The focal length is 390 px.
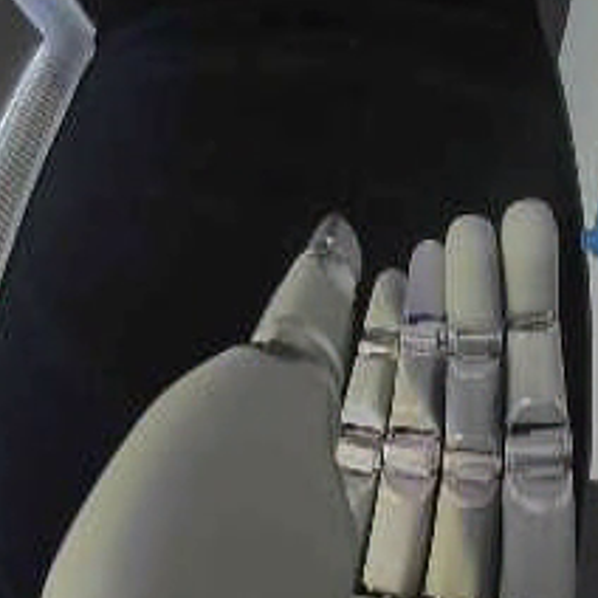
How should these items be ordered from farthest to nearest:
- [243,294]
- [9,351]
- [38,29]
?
1. [38,29]
2. [9,351]
3. [243,294]

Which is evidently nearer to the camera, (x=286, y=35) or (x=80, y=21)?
(x=286, y=35)

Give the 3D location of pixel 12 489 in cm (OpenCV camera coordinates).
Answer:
(-74.1, 37.0, 76.0)

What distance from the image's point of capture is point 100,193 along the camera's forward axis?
3.272 ft

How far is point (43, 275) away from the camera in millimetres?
977

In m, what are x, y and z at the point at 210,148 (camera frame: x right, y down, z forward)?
(-0.211, -0.296, 0.890)

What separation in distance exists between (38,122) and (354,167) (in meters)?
1.248

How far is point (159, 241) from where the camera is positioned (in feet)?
2.756

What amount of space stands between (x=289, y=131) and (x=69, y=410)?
0.713 m

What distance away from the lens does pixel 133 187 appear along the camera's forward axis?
0.945m

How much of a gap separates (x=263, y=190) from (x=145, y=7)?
3.817ft

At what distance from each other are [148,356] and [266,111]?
51.9 centimetres

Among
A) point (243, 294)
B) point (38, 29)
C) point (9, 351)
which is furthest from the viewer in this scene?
point (38, 29)

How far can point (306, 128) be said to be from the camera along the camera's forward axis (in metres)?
0.804

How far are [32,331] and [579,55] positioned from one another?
121.3cm

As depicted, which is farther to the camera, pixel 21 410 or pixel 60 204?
pixel 60 204

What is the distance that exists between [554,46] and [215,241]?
0.644 meters

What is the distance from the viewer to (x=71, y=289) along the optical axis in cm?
90.2

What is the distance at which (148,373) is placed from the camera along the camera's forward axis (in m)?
0.728

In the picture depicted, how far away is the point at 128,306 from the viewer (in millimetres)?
806

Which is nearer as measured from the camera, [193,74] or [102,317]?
[102,317]

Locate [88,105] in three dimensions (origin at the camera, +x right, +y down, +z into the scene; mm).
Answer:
(-760, -592, 1234)

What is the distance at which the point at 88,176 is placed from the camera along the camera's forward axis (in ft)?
3.470
